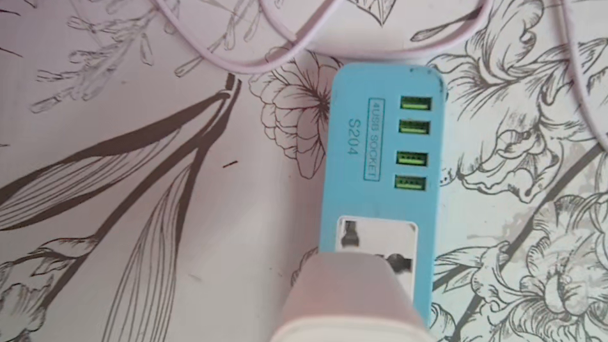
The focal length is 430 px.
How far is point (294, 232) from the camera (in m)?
0.21
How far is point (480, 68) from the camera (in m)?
0.21
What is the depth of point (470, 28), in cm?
20.4
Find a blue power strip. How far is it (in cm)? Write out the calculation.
Location: (387, 101)
Endpoints: (324, 187), (438, 196)
Size in pixels = √((438 - 324)² + (196 - 187)²) = 114 px
Actual size ≈ 4.8 cm
Distance = focal length · actual size / size in pixels = 430 · 4.8 / 114 = 18.1 cm
